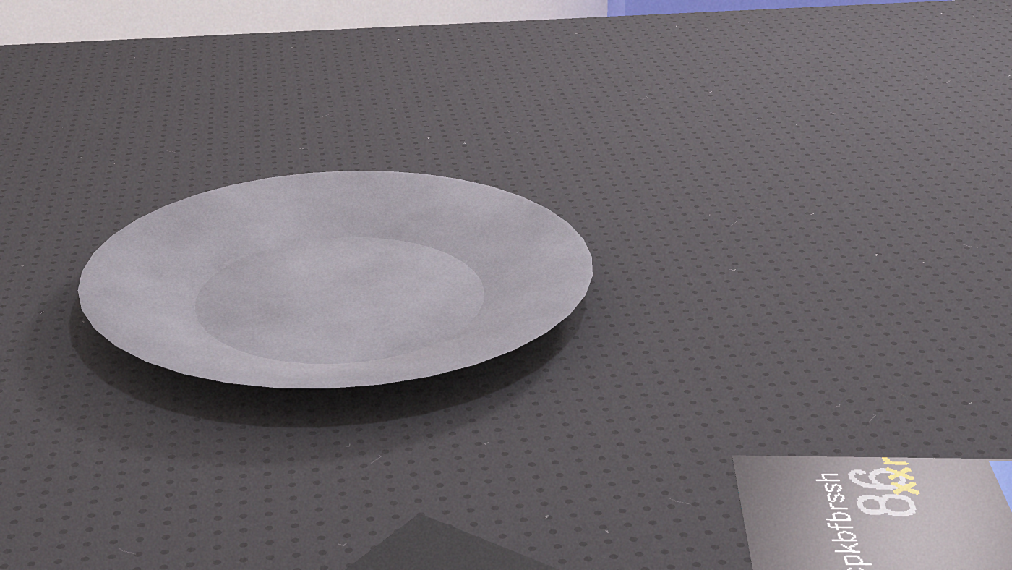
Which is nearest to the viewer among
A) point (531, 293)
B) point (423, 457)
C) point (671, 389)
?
point (423, 457)

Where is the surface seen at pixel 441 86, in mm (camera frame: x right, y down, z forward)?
(-38, -117, 937)

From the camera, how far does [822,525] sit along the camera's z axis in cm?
52.4

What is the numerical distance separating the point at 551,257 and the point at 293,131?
24.1cm

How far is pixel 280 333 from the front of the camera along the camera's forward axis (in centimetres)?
64.2

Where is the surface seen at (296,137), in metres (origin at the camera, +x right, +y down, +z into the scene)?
(-0.114, -0.080, 0.860)

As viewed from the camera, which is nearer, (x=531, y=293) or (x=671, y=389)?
(x=671, y=389)

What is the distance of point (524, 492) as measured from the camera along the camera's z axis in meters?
0.543

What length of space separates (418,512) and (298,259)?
8.08 inches

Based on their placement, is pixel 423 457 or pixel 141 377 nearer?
pixel 423 457

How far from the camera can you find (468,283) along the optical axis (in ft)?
2.245

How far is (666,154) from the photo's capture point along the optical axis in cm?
83.4

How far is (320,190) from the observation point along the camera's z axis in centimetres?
75.1

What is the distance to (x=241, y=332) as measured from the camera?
2.111ft

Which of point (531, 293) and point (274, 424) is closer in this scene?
point (274, 424)

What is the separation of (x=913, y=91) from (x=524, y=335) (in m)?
0.411

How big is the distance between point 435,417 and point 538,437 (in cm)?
4.1

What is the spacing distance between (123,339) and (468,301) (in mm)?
144

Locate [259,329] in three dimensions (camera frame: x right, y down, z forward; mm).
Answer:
(-100, 18, 646)

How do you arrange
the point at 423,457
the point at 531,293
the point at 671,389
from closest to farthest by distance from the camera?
1. the point at 423,457
2. the point at 671,389
3. the point at 531,293

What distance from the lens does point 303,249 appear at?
716 mm

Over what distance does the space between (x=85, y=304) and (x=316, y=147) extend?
0.237m

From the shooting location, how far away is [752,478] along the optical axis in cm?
55.0
